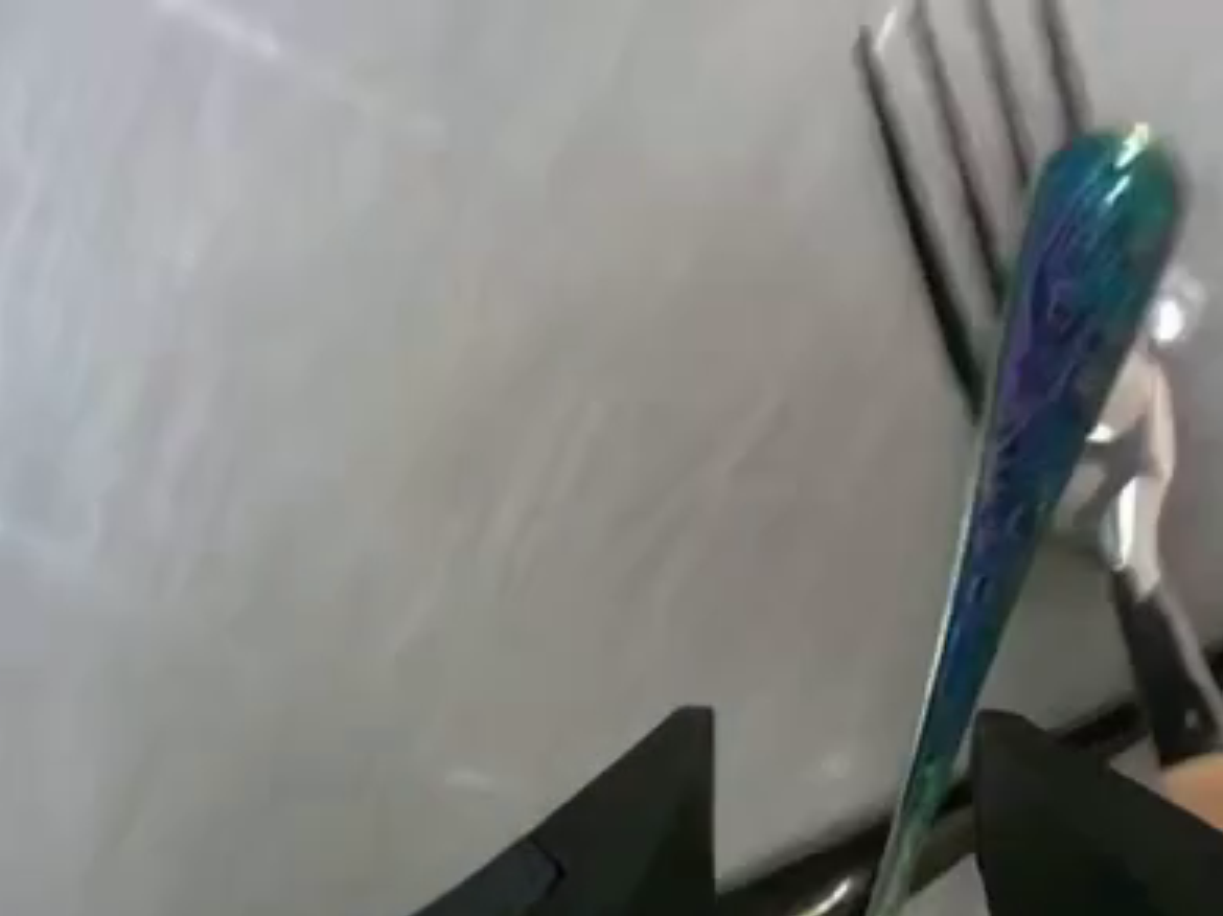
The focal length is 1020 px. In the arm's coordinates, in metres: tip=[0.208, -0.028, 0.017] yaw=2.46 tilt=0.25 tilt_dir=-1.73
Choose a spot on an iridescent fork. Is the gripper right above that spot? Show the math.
Iridescent fork: pixel (1017, 537)
Where the gripper would land: (857, 689)
Offset right in the image ≈ 0.020 m
Offset up in the image ≈ 0.021 m
Image right, in the arm's axes = (cos(yaw), sin(yaw)) = (cos(2.46), sin(2.46)) = (-0.777, 0.630)
Image up, in the arm's axes = (-sin(yaw), cos(yaw)) = (-0.630, -0.777)
Move = offset right * image right + offset up * image up = 0.020 * (-0.777, 0.630) + 0.021 * (-0.630, -0.777) = (-0.029, -0.004) m
Target = tip + move = (0.208, -0.028) + (-0.029, -0.004) = (0.179, -0.032) m
Distance to move = sqrt((-0.029)^2 + (-0.004)^2) = 0.029 m
Lined up (within 0.02 m)? 0.029 >= 0.02, so no
